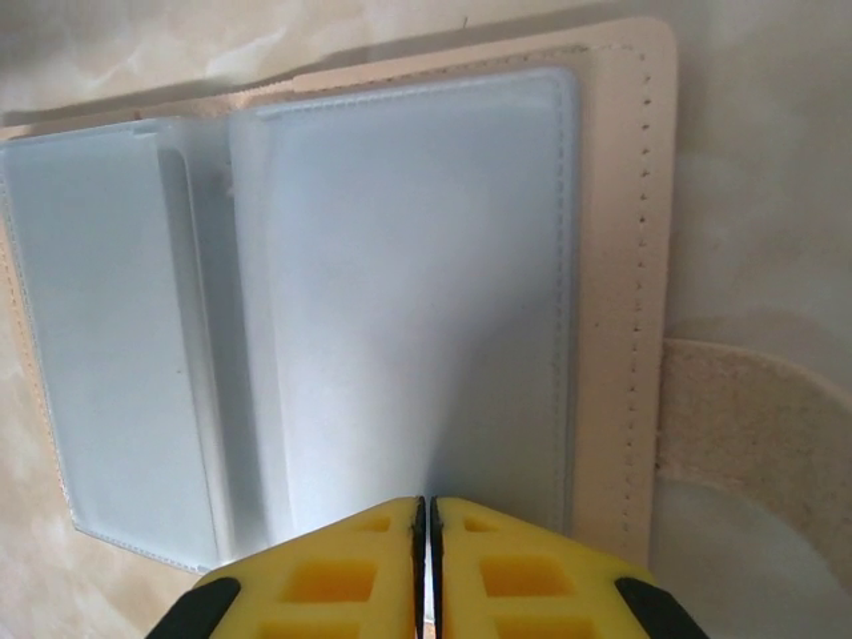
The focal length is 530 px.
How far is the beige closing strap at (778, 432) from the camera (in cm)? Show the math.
Physical size ~ 2.0 cm
Edge pixels: (741, 495), (813, 375)
Apparent size = sqrt((813 - 741)**2 + (495 - 375)**2) = 140 px
Depth = focal length * physical size / apparent size = 530 * 2.0 / 140 = 7.6 cm
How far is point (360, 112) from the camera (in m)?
0.082
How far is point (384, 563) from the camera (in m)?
0.067
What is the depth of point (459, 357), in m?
0.085
